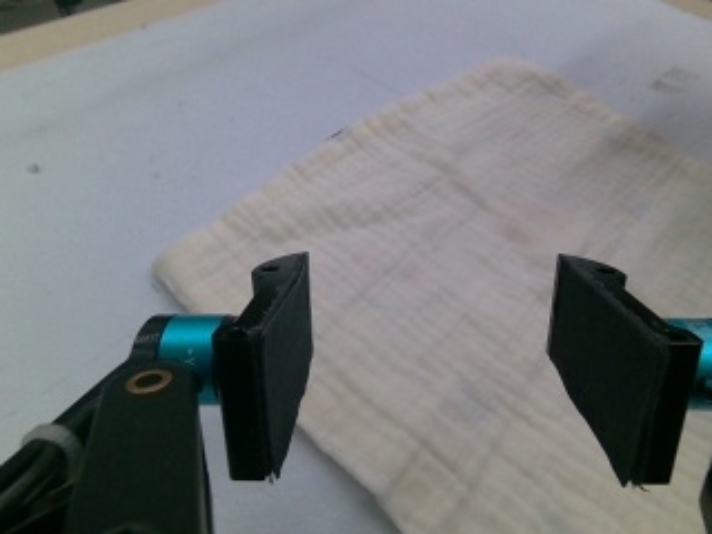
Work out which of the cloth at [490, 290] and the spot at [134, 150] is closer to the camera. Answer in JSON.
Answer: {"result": "cloth at [490, 290]"}
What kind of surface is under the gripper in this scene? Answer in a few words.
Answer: A pale, whitish tabletop
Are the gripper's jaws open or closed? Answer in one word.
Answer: Open
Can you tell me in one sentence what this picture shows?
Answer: A gripper with two black jaws is held above a cream-coloured, wrinkled cloth lying on a pale surface.
